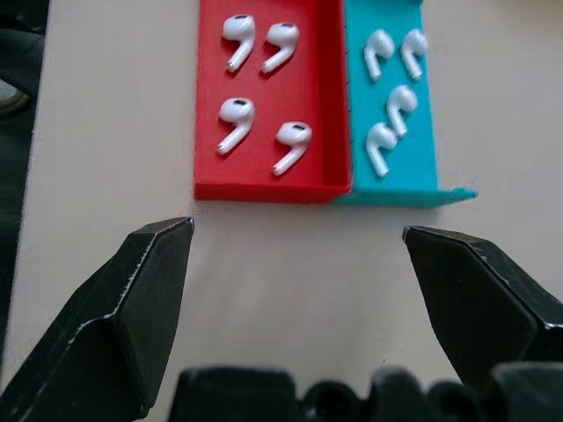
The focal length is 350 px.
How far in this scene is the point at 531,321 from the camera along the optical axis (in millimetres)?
59

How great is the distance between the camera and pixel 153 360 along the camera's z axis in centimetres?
7.0

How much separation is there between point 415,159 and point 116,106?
0.169m

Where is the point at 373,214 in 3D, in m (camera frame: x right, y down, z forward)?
(0.054, 0.002, 0.194)

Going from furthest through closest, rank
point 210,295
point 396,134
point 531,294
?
point 396,134, point 210,295, point 531,294

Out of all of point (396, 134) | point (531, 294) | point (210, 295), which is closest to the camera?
point (531, 294)

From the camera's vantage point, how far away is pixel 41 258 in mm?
154

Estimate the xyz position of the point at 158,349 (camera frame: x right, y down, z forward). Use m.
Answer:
(-0.025, 0.029, 0.073)

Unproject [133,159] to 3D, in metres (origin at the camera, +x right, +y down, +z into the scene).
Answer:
(-0.070, -0.025, 0.170)

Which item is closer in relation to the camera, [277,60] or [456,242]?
[456,242]

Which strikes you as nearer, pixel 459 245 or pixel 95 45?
pixel 459 245

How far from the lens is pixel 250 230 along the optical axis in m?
0.177

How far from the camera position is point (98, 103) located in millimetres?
172

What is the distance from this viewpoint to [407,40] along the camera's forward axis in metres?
0.217

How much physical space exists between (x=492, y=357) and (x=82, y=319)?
7.5cm

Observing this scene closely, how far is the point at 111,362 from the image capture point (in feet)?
0.201

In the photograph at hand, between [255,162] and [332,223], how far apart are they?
5.2cm

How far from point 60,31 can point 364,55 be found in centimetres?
16.8

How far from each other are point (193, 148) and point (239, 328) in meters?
0.093

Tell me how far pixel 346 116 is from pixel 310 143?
2.7 cm

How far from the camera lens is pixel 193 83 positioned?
0.186 metres

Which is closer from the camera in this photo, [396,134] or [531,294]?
[531,294]

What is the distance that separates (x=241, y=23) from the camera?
18.4cm
